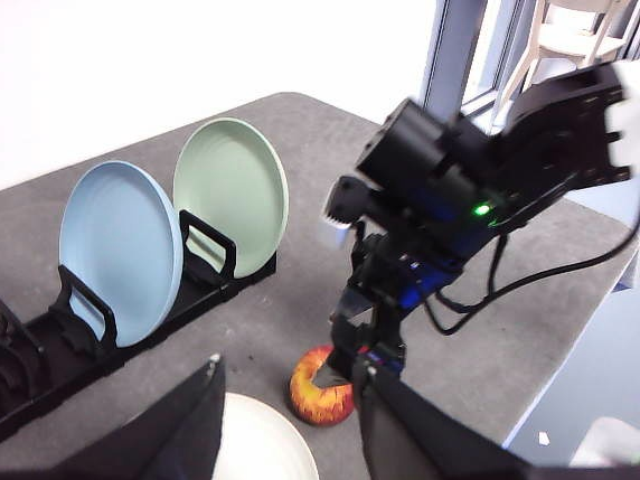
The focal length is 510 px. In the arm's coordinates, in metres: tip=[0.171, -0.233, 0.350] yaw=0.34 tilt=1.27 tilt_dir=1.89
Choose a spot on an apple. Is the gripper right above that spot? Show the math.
Apple: at (322, 395)
Spot straight below the gripper: below the picture
Offset right in the picture ≈ 0.044 m
Offset up in the picture ≈ 0.219 m
Picture right, in the arm's axes = (cos(yaw), sin(yaw)) = (cos(0.34), sin(0.34)) = (0.943, 0.333)
Picture up, in the arm's axes = (-sin(yaw), cos(yaw)) = (-0.333, 0.943)
Move = offset right × picture right + offset up × picture up = 0.044 × (0.943, 0.333) + 0.219 × (-0.333, 0.943) = (-0.031, 0.221) m
Goal = tip + move = (0.171, -0.233) + (-0.031, 0.221) = (0.140, -0.012) m
Distance to move = √((-0.031)² + 0.221²) = 0.223 m
Lined up (within 0.02 m)? 0.223 ≥ 0.02, so no
